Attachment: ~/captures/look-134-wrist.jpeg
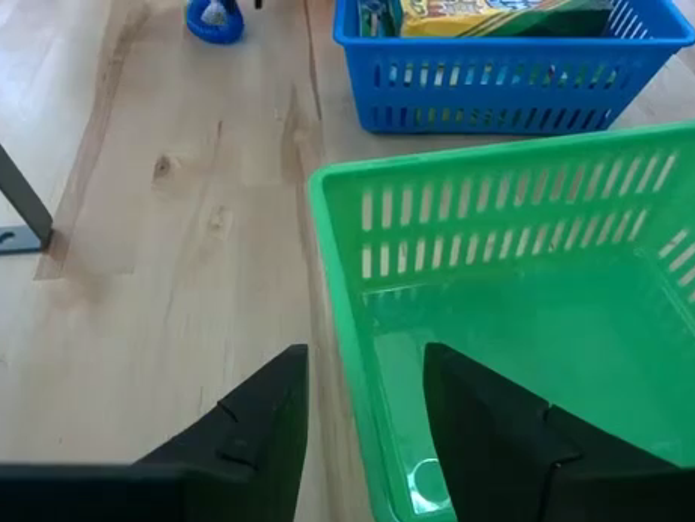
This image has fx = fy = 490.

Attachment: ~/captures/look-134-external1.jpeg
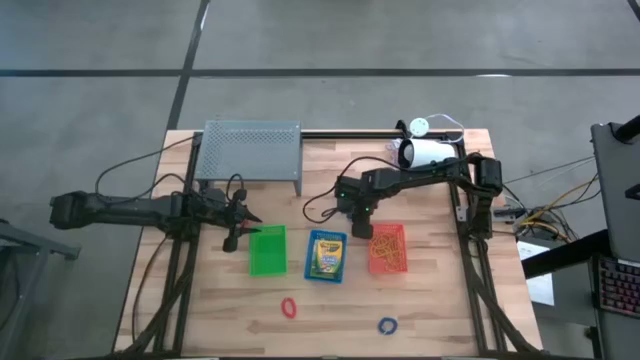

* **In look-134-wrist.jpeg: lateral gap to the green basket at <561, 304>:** 8.2 cm to the right
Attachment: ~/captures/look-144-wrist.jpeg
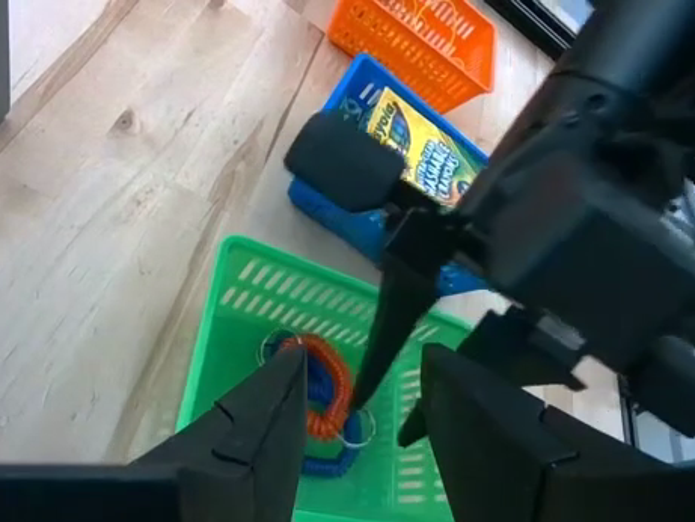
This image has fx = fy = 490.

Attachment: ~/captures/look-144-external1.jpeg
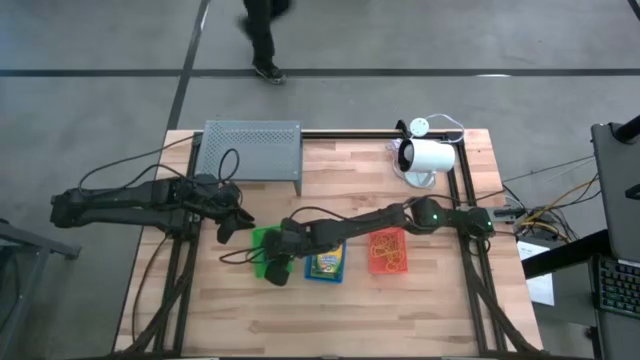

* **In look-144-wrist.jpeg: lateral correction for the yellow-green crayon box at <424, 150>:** 5.7 cm to the right
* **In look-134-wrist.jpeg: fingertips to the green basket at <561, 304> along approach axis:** 7.7 cm
